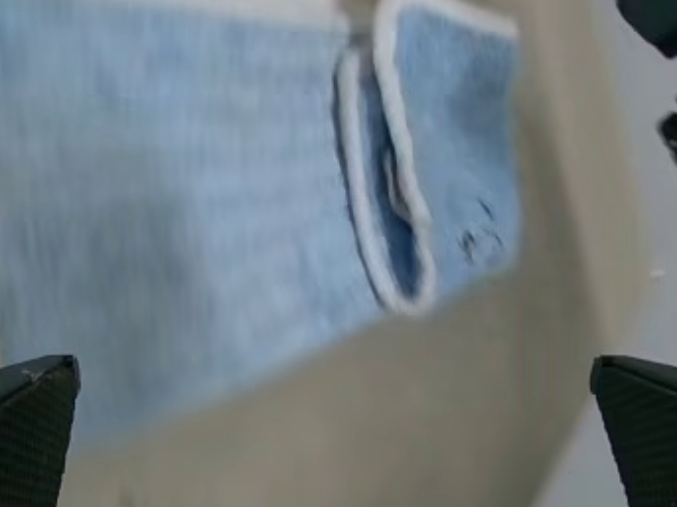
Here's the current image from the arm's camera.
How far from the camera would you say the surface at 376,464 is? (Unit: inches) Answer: 11.0 in.
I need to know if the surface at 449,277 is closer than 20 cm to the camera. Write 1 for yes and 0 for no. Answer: 0
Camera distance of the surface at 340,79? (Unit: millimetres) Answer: 277 mm.
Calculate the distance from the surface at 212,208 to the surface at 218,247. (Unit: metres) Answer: 0.010 m.
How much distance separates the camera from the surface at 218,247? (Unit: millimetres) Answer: 204 mm.
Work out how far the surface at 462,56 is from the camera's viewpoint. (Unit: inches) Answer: 13.9 in.
